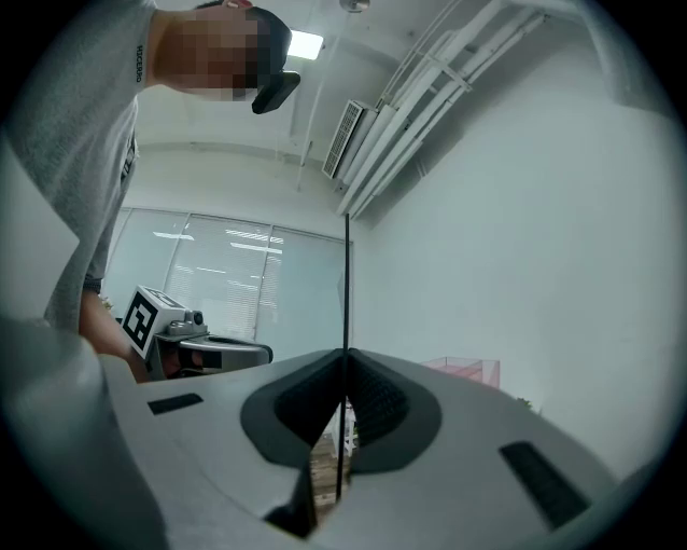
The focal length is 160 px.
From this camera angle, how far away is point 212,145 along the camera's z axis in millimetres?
1551

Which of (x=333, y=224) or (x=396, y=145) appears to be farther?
(x=333, y=224)

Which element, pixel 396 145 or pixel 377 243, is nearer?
pixel 396 145

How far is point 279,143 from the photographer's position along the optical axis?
1625 mm

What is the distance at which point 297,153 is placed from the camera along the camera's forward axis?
1.783 metres

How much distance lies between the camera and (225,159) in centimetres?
168.3

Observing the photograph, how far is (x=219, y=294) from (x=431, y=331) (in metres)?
1.936

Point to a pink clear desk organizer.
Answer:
[468, 370]

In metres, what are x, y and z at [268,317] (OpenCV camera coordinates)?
(-0.752, 0.431, 1.530)

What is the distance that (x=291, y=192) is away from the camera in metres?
1.933

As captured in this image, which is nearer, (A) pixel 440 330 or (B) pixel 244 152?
(A) pixel 440 330

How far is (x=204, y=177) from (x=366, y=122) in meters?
2.082

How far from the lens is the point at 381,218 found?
198.4 centimetres

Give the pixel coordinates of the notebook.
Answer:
(347, 289)

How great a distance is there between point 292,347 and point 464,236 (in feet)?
5.817

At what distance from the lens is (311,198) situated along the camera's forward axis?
6.606 feet

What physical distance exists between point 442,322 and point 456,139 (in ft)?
4.778

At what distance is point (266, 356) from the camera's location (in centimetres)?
16.7

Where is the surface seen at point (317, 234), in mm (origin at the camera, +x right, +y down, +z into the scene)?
(-317, -485, 1904)
